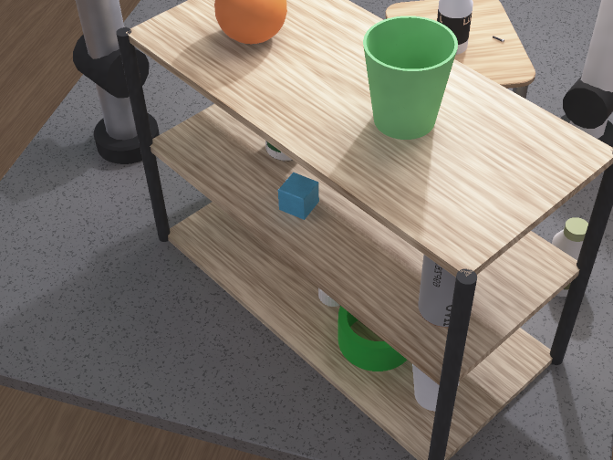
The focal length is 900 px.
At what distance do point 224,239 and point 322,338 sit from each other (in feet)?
0.719

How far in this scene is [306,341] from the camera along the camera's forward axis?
1.142 m

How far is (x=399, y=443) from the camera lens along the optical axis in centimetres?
105.2

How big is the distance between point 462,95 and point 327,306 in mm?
365

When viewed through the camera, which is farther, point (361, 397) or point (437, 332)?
point (361, 397)

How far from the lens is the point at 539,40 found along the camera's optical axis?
1.592 metres

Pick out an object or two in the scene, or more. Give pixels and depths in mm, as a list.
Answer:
- block (298,195): 1034 mm
- cup (405,89): 838 mm

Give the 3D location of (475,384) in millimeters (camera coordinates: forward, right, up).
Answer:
(1093, 205, -187)

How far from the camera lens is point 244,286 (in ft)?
3.960

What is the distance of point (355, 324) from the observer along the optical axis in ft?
3.804

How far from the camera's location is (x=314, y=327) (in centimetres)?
115.8

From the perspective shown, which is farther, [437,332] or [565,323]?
[565,323]

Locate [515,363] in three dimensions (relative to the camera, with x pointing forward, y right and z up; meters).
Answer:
(1.113, 0.258, -0.165)

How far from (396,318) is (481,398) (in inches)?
7.94

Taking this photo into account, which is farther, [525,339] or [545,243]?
[525,339]

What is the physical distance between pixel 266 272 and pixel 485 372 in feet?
1.050

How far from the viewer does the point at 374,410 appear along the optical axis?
1072 millimetres

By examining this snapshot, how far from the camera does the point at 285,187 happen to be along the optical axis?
1044 mm
